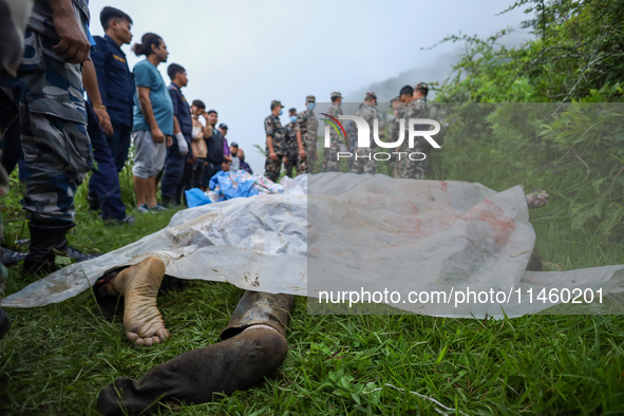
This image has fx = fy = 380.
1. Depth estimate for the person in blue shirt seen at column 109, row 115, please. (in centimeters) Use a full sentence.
The person in blue shirt seen at column 109, row 115 sits 292.4cm from the camera.
